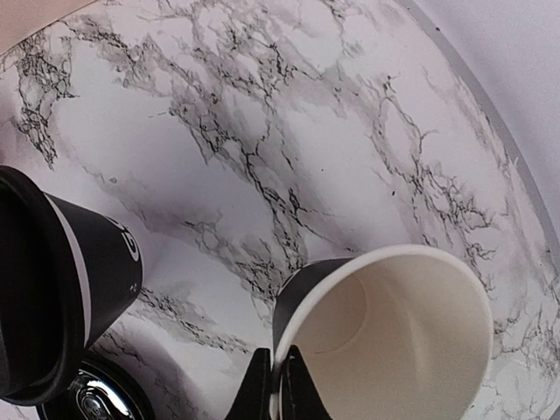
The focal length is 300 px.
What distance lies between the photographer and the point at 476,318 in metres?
0.098

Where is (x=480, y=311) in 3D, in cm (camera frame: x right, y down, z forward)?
(8.3, 4.1, 9.5)

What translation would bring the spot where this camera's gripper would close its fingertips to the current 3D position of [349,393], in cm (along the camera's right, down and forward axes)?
(3.9, 4.6, 4.2)

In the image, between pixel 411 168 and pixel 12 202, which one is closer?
pixel 12 202

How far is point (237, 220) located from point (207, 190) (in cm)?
2.7

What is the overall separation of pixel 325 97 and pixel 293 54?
4.1cm

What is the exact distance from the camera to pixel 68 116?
18.4cm

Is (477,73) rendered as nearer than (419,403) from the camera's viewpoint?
No

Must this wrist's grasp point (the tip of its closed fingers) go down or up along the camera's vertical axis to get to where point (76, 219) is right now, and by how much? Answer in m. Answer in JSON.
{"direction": "up", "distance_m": 0.048}

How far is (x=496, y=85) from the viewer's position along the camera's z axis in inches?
8.50

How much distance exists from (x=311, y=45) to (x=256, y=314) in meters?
0.196

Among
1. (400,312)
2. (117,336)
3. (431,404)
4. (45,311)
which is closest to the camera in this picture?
(45,311)

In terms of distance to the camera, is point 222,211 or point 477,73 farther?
point 477,73

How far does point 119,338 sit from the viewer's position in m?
0.177

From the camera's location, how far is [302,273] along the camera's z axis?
0.566ft

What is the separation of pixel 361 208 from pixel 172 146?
13.3 centimetres

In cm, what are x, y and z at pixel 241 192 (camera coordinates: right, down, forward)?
(-2.0, -1.0, 19.2)

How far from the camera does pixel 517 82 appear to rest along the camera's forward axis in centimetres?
19.4

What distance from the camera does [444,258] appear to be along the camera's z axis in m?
0.095

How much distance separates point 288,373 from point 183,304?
0.412ft

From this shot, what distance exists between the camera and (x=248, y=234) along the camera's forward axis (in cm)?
19.0

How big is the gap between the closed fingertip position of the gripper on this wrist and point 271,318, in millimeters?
96

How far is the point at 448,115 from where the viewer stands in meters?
0.211

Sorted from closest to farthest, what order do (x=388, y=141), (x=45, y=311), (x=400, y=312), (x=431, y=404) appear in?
(x=45, y=311) < (x=431, y=404) < (x=400, y=312) < (x=388, y=141)

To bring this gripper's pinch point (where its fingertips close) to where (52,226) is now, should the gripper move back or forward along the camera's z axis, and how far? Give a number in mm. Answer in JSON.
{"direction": "back", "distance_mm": 20}

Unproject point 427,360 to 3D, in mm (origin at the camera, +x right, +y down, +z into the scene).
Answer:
(74, 73, 119)

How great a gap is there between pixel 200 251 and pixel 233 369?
8.3cm
